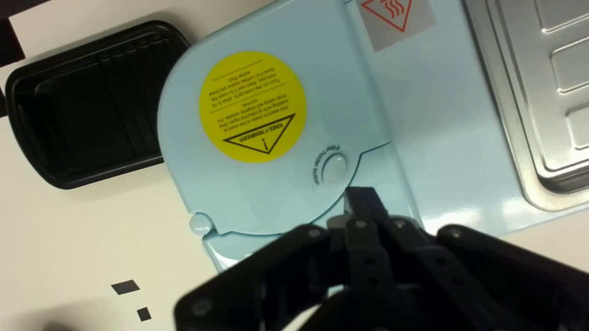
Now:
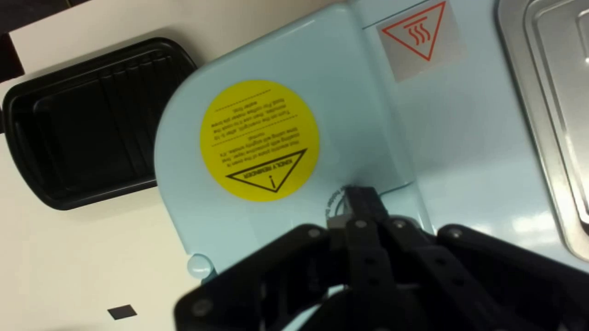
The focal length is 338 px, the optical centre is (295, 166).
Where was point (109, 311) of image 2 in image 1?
[113, 286]
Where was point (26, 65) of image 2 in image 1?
[26, 49]
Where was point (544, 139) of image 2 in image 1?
[504, 101]
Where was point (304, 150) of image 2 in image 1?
[293, 114]
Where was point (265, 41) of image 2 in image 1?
[257, 16]
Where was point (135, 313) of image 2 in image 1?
[138, 288]
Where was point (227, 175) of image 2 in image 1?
[224, 139]
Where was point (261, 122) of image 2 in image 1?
[254, 90]
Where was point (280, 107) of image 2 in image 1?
[271, 75]
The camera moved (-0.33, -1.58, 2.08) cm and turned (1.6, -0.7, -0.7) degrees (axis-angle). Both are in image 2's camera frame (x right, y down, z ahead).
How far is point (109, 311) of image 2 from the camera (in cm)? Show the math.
Same point in image 1: (113, 286)
Lens distortion: small
Without the rotation = (113, 286) rotated by (-1.6, 0.7, 0.7) degrees = (115, 294)
Shift in y = 294 - 311 = -17 px
Pixels from centre = 294 - 166 = 128 px
Depth = (focal length * move down - pixels from centre * move ahead) / shift = (338 * (-1.58) - 128 * 2.08) / (-17) = (-534.04 - 266.24) / (-17) = -800.28 / (-17) = 47.1 cm
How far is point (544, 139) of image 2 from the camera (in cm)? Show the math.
Same point in image 1: (504, 101)
Lens distortion: small
Without the rotation = (504, 101) rotated by (-1.6, 0.7, 0.7) degrees = (509, 113)
Shift in x = 509 - 544 = -35 px
Pixels from centre = 509 - 295 = 214 px
Depth = (focal length * move right - pixels from centre * move ahead) / shift = (338 * (-0.33) - 214 * 2.08) / (-35) = (-111.54 - 445.12) / (-35) = -556.66 / (-35) = 15.9 cm
